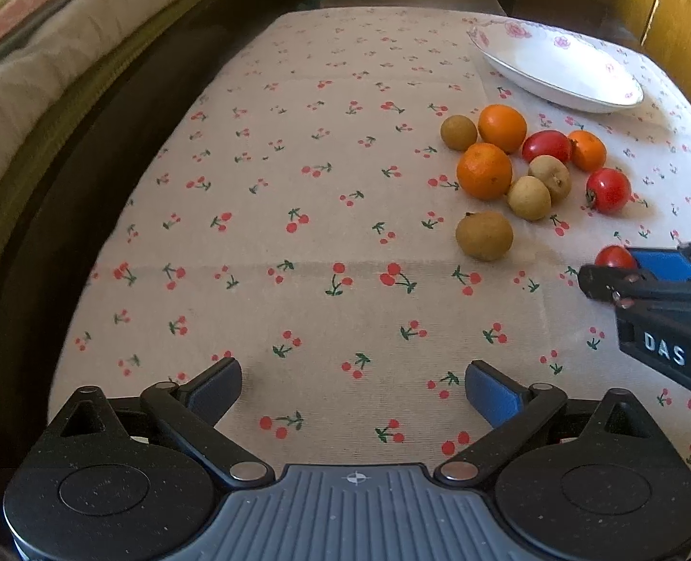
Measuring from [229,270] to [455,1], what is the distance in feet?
1.732

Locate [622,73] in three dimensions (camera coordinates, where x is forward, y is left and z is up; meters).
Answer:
(0.249, -0.297, 0.226)

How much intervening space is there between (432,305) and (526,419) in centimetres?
10.2

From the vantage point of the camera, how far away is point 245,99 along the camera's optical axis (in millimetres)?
276

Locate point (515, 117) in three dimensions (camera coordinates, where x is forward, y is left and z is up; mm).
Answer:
(208, -116, 113)

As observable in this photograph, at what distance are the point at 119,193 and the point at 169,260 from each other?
0.094 meters

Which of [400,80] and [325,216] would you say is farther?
[400,80]

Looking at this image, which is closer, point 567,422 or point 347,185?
point 567,422

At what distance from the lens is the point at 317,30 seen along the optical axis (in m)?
0.361

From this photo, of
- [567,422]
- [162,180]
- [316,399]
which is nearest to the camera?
[567,422]

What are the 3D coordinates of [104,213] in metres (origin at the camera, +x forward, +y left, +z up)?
(0.218, 0.178, 0.050)

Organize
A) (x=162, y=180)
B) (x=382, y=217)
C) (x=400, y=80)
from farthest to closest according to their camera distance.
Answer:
(x=400, y=80)
(x=162, y=180)
(x=382, y=217)

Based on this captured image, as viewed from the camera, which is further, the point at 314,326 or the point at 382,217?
the point at 382,217

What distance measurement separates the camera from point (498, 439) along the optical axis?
0.068 m

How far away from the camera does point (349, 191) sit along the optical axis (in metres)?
0.214

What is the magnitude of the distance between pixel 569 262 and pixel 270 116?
9.37 inches

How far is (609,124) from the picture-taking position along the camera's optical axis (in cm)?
24.2

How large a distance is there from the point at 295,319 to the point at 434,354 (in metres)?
0.069

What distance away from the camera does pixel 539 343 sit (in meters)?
0.159

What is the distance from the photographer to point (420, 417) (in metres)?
0.149

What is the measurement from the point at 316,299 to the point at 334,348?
0.028 metres

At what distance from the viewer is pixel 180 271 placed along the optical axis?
191 mm

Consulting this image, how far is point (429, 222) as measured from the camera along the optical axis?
20.0cm
